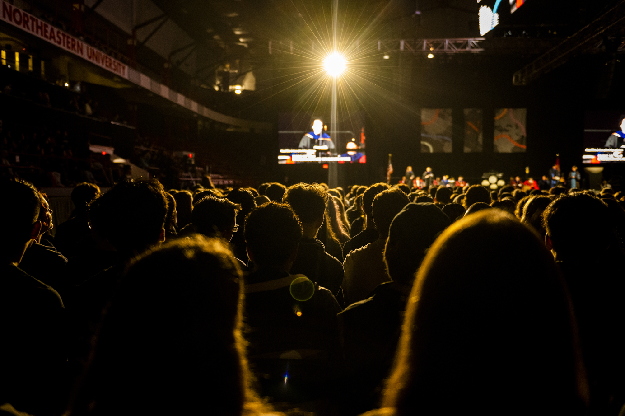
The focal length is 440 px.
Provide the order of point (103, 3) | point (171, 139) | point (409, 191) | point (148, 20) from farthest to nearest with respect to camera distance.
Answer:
point (171, 139)
point (148, 20)
point (103, 3)
point (409, 191)

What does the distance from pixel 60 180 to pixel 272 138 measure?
2033cm

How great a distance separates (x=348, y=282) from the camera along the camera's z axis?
281cm

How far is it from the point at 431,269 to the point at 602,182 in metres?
23.8

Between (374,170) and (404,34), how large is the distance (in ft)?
22.7

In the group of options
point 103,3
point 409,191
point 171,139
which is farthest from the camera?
point 171,139

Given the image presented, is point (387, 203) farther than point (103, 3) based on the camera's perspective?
No

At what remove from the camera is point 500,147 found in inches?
872

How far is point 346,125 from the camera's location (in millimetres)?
24022

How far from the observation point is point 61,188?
1040cm

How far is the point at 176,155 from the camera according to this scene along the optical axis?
914 inches

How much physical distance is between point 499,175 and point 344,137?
8188 mm

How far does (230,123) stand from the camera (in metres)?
28.9

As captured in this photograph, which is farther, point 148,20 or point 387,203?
point 148,20

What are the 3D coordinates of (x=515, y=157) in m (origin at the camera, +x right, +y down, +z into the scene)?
(10.34, -2.55, 22.16)

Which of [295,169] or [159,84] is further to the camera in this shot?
[295,169]

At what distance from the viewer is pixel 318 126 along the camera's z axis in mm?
24397

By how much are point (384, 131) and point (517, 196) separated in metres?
15.9

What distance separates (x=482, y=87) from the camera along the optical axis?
2167 cm

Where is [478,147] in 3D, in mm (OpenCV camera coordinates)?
(8410, -3091, 22098)

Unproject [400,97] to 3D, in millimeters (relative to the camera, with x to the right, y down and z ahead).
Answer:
(4164, -5198, 20570)

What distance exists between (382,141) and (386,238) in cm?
2089

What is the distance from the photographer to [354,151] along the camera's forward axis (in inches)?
935
